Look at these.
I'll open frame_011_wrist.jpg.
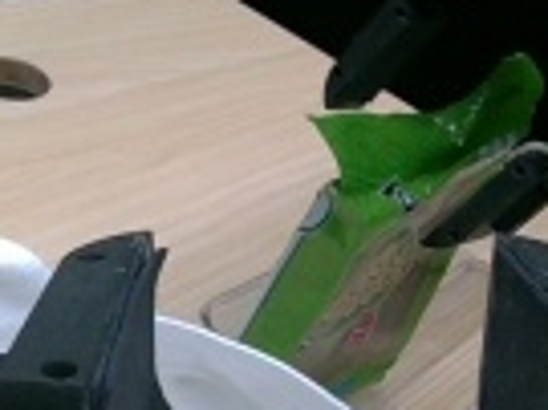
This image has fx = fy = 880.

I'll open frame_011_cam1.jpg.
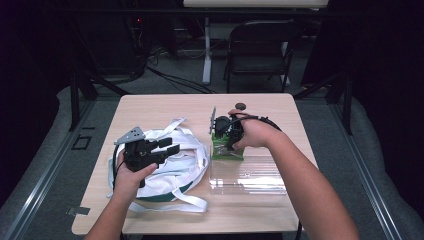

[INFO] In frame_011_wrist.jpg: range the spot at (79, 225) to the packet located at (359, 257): 21.1 cm
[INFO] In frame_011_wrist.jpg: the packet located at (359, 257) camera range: 23.8 cm
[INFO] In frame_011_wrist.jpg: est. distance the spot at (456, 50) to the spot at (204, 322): 86.5 cm
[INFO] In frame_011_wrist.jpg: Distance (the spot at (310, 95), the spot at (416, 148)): 36.4 cm
